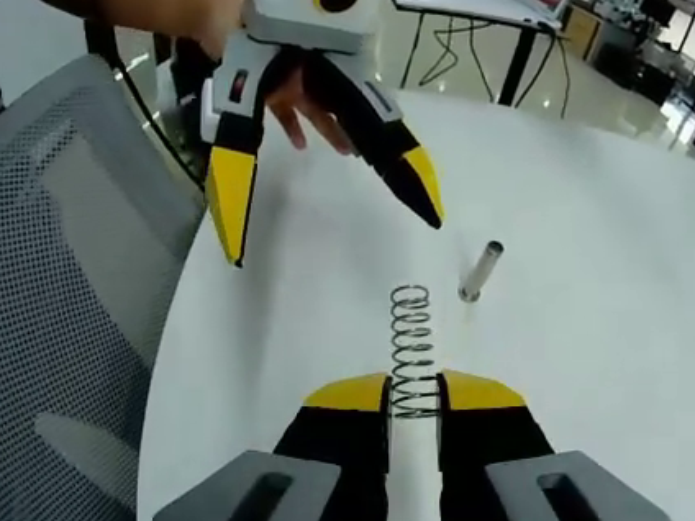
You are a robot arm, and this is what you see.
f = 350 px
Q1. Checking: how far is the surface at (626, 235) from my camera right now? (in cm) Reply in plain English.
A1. In this image, the depth of the surface at (626, 235) is roughly 30.2 centimeters.

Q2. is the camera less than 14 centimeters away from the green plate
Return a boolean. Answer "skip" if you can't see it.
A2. skip

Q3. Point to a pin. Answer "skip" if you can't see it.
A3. (477, 271)

